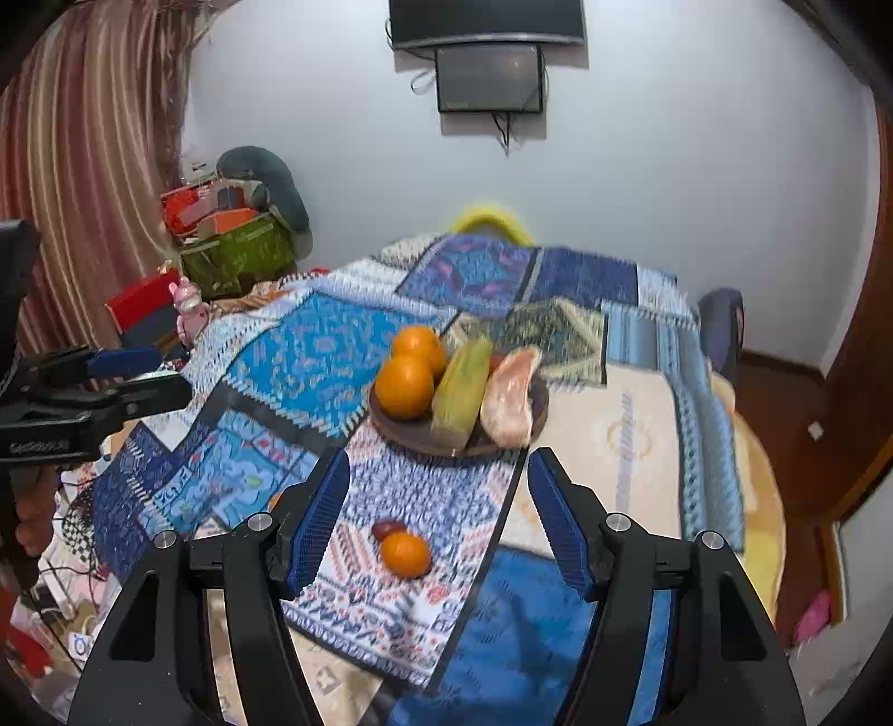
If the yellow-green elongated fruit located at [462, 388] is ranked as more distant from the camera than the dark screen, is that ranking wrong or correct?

wrong

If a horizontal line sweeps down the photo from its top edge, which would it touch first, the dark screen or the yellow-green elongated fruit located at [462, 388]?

the dark screen

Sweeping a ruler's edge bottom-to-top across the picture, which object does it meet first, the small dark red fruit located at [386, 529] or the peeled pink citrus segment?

the small dark red fruit

